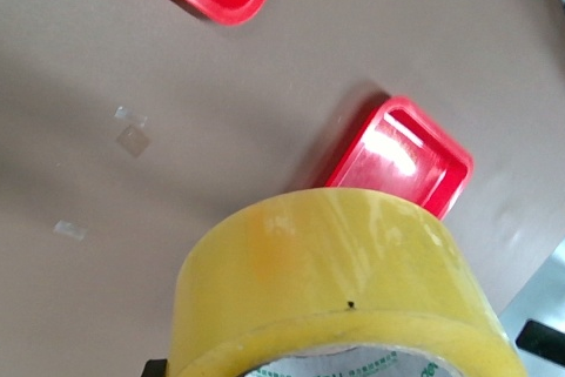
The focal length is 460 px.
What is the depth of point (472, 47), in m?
0.619
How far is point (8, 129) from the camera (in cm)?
39.5
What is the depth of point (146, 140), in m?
0.460
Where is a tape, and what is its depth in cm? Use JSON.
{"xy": [335, 297], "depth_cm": 10.9}
